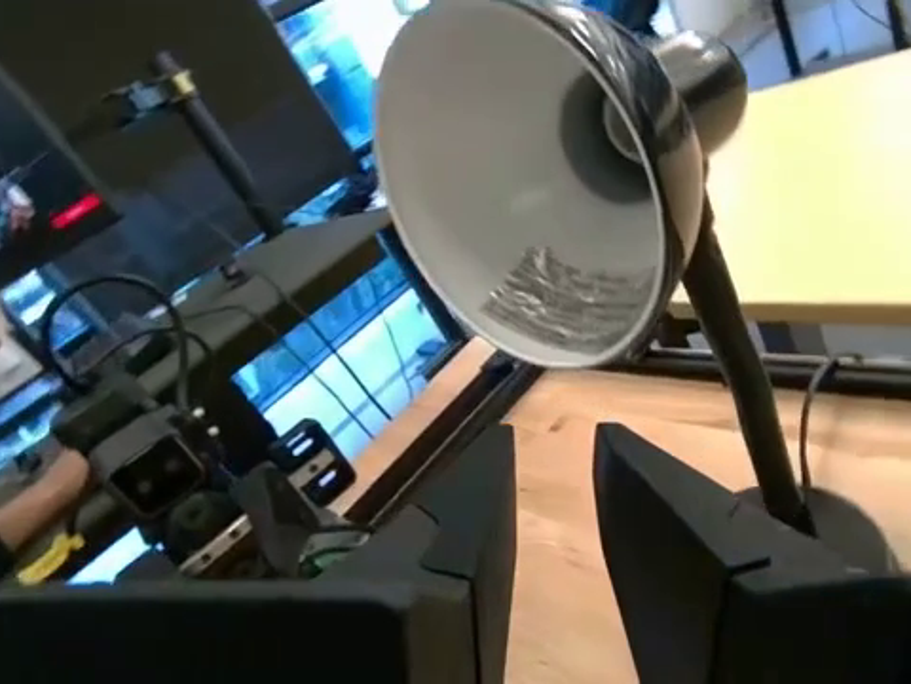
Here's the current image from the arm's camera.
Prompt: For the next grasp on the black desk lamp at pixel <576, 198>, shift left or shift right?
Response: right

Prompt: Advance the TCP 3 in along its approach direction: would it remain short of the black desk lamp at pixel <576, 198>? Answer yes or no.
Response: yes

Prompt: Based on the hand-eye camera, up or down to aim at the black desk lamp at pixel <576, 198>?
Response: up

